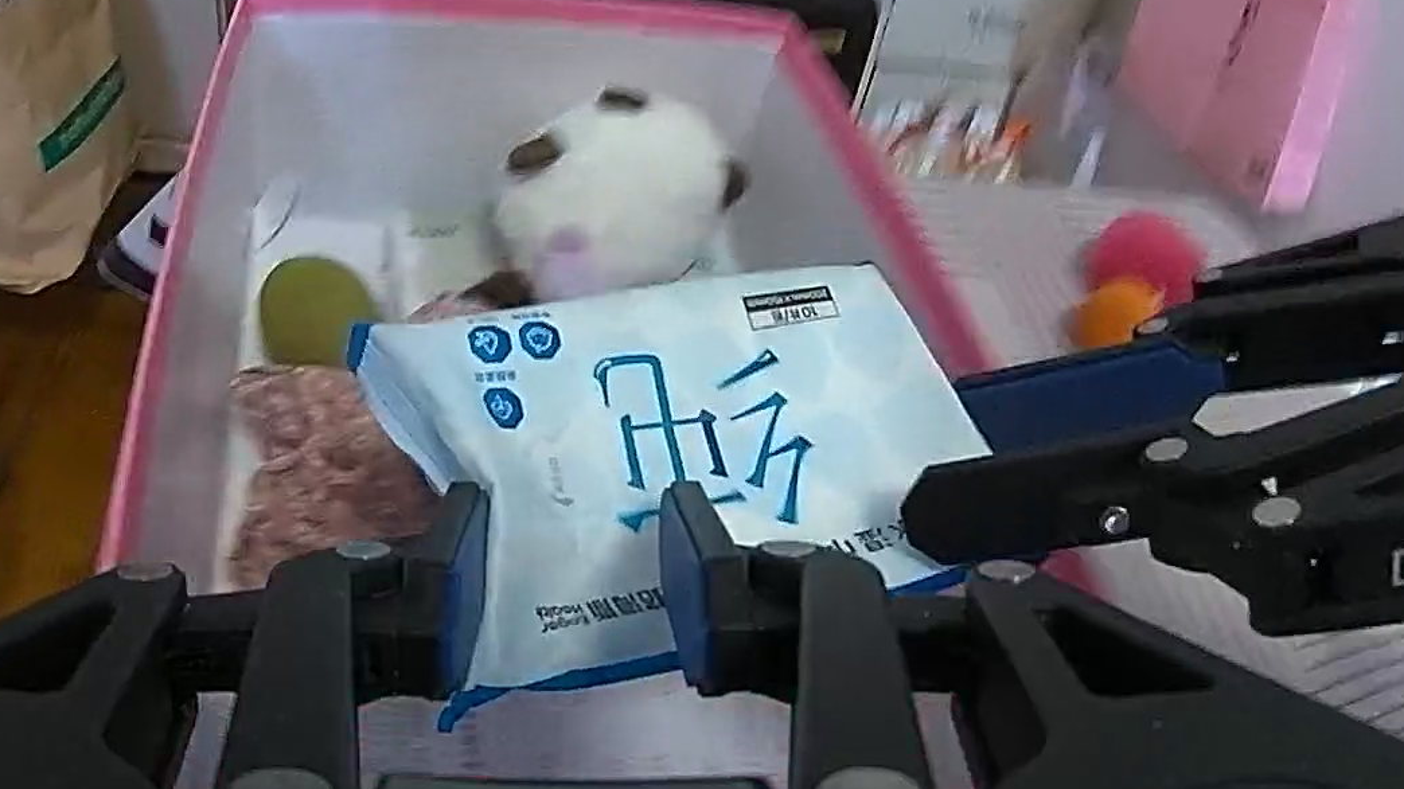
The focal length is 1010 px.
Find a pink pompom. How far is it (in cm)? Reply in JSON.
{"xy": [1141, 246], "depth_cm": 43.8}
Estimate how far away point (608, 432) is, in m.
0.18
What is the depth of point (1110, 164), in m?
1.26
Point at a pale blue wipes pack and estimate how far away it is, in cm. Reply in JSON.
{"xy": [798, 397], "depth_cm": 19.3}
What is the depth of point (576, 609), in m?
0.16
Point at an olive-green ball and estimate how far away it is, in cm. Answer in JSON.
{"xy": [311, 300], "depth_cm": 33.2}
